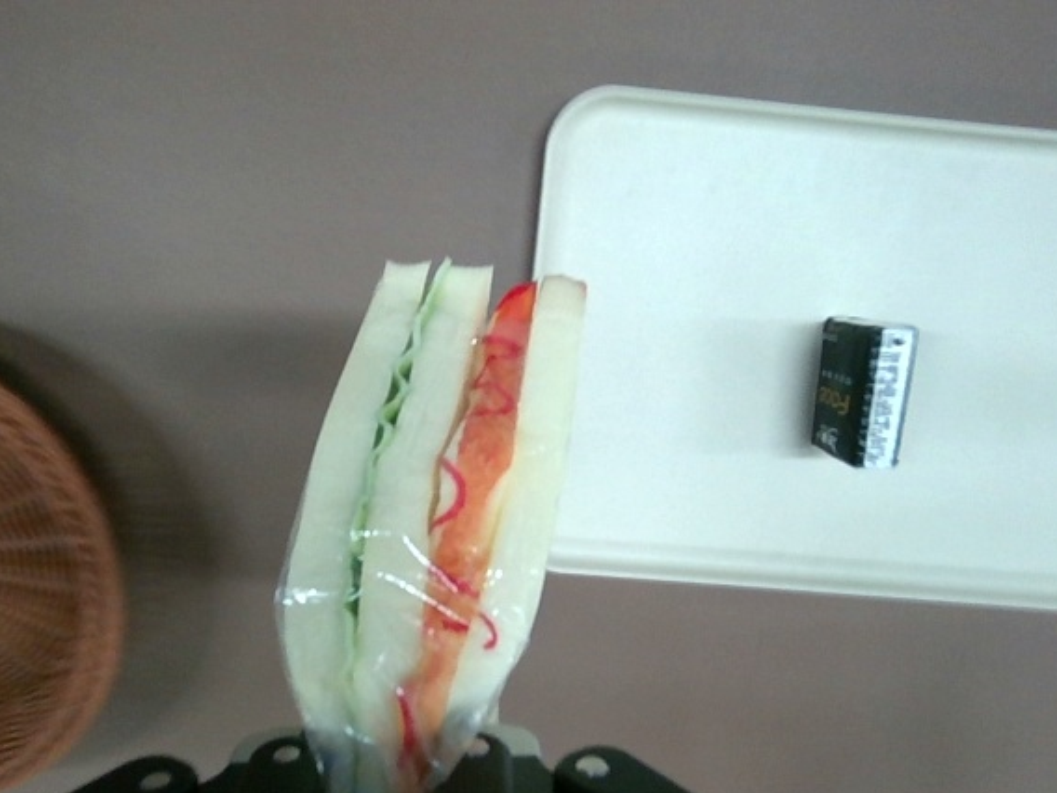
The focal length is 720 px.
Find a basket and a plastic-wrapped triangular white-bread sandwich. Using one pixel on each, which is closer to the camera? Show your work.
Basket: at (6, 566), depth ≈ 42.3 cm
Plastic-wrapped triangular white-bread sandwich: at (415, 568), depth ≈ 12.0 cm
Compare the depths: 12.0 < 42.3
Answer: plastic-wrapped triangular white-bread sandwich
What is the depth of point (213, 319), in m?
0.405
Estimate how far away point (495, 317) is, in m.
0.159
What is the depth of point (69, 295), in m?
0.400
